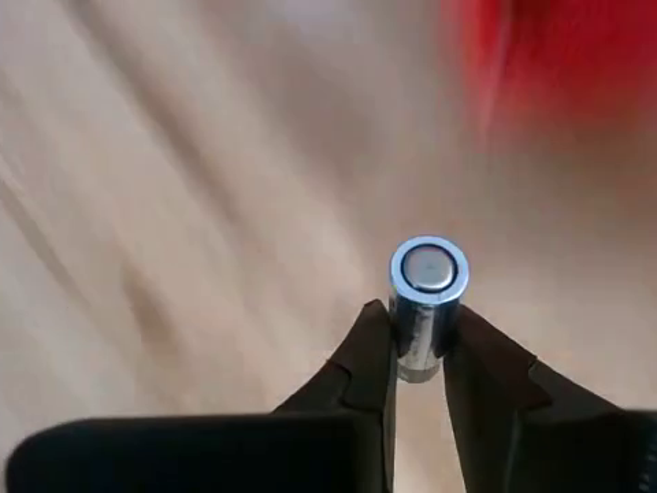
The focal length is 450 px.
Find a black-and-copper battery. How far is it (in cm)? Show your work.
Location: (427, 262)
Opposite edges: (390, 308), (456, 310)
Apparent size = sqrt((456 - 390)^2 + (310 - 308)^2) = 66 px
Actual size: about 1.2 cm
Distance = focal length * actual size / apparent size = 450 * 1.2 / 66 = 8.2 cm
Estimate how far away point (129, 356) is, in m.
0.225
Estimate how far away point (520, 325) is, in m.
0.180
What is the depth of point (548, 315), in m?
0.177
